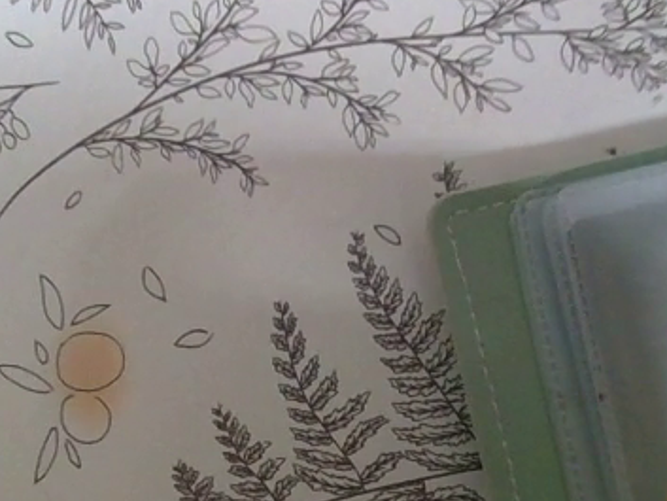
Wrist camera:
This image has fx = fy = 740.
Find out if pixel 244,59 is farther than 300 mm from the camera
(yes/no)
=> No.
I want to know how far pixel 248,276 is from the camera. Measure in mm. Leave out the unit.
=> 131
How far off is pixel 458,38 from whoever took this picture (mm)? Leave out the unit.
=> 132
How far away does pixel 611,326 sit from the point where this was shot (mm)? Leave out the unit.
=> 117
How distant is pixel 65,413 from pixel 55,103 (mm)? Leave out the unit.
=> 58
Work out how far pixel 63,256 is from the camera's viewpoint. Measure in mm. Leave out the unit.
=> 134
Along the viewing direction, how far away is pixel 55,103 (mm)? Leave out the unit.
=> 136
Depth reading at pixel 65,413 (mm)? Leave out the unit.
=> 131
